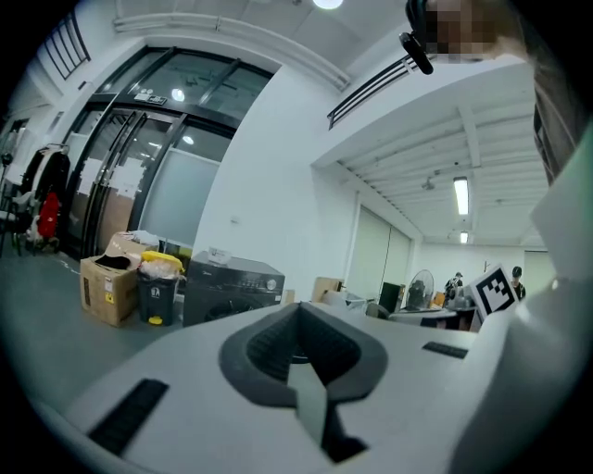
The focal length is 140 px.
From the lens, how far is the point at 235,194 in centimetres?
153.2

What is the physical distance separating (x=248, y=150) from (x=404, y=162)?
2233mm

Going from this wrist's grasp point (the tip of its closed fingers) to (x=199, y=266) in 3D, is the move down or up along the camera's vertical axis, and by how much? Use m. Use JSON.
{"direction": "down", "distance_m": 0.112}

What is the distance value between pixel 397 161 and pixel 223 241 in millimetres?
2644

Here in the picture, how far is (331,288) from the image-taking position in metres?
2.215

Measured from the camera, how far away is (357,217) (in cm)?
251.0

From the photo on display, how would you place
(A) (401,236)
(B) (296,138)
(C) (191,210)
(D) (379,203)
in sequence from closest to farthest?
(C) (191,210) < (B) (296,138) < (D) (379,203) < (A) (401,236)

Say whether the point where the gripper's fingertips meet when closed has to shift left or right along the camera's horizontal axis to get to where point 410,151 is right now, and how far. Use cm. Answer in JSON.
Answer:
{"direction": "right", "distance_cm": 152.4}

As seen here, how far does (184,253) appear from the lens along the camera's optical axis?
1.636m

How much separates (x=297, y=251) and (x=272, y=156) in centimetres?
134.6

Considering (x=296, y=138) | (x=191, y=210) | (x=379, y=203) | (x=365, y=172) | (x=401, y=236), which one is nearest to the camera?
(x=191, y=210)

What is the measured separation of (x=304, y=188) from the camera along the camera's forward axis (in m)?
1.968

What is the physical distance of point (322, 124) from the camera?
214.3 cm

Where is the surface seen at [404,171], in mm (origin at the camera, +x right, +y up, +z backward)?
(1757, 1054, -1844)

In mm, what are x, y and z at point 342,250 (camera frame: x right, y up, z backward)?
(791, -258, -2378)

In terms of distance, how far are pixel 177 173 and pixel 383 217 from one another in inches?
165.77

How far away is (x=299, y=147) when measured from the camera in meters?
1.918

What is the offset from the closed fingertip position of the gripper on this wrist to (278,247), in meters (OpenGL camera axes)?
(-0.252, -0.101, -1.683)

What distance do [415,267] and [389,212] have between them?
288.4 centimetres

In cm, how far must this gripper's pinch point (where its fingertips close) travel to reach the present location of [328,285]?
227.2

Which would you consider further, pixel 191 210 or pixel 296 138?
pixel 296 138

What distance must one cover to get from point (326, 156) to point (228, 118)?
1.608m

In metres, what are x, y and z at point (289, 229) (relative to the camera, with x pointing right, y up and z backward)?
(-0.104, 0.089, -1.863)

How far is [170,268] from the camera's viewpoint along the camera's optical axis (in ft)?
3.315

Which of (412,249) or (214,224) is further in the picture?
(412,249)

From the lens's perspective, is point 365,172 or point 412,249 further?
point 412,249

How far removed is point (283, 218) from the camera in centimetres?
182.5
